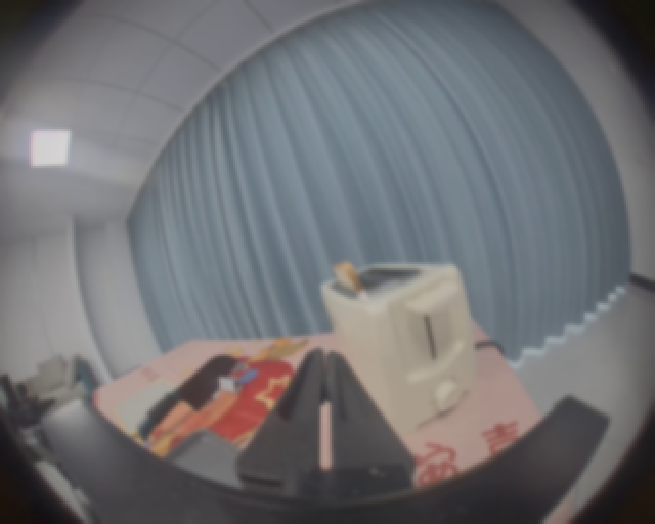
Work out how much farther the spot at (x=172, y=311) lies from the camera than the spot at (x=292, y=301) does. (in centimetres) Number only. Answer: 62.1
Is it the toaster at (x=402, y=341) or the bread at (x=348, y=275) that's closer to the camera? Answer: toaster
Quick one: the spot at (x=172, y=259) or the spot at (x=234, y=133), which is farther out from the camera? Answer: spot at (x=172, y=259)
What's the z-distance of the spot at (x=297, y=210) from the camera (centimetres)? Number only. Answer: 98.9
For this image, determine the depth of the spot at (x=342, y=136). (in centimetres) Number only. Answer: 85.9
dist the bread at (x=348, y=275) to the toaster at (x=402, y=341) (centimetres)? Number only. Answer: 11.0
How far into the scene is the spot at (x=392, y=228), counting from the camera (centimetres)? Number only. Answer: 82.3
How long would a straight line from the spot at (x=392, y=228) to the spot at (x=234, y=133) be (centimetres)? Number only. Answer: 131.6
